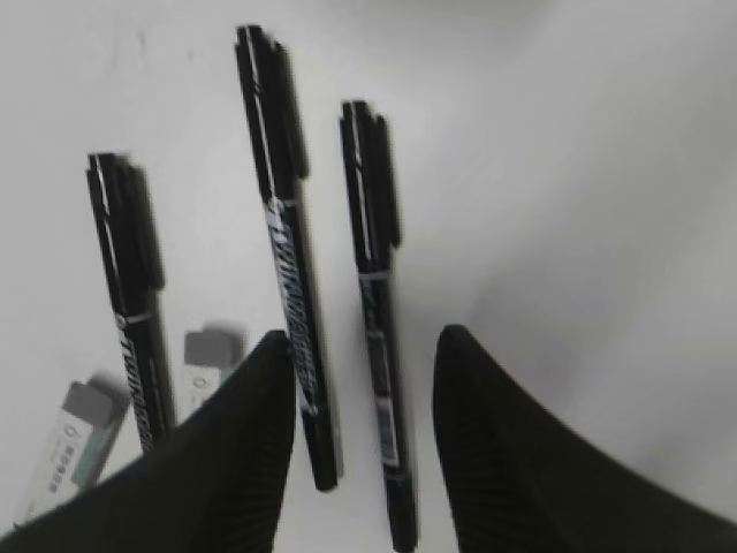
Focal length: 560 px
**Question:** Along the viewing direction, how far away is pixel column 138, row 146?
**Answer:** The camera is 16.1 centimetres from pixel column 138, row 146.

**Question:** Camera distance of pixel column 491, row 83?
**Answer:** It's 15.3 centimetres away.

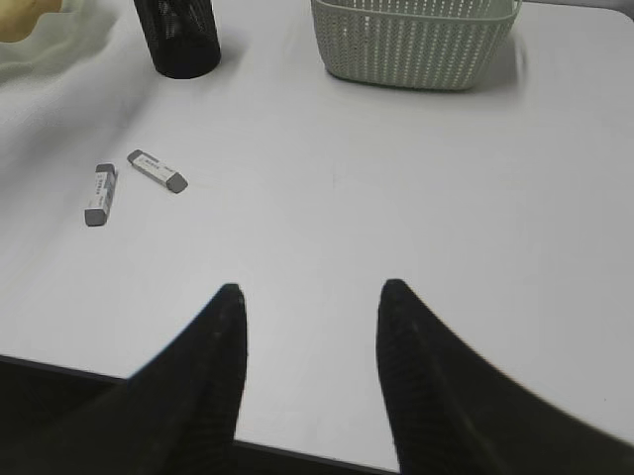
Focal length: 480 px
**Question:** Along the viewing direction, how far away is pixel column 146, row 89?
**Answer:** The camera is 51.4 centimetres from pixel column 146, row 89.

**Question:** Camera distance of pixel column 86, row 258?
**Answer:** It's 38.7 centimetres away.

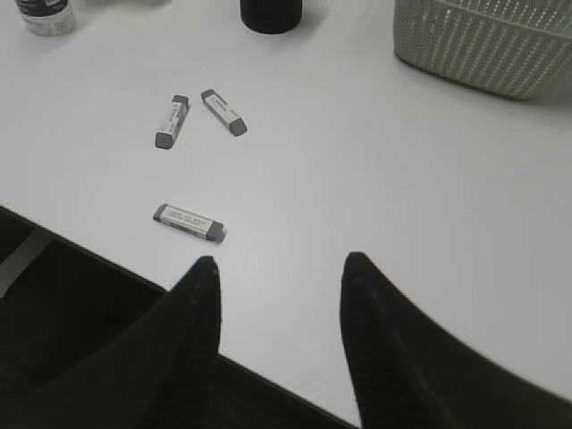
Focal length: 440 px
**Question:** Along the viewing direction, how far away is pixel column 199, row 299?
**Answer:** The camera is 9.3 centimetres from pixel column 199, row 299.

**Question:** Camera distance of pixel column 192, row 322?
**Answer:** It's 8.8 centimetres away.

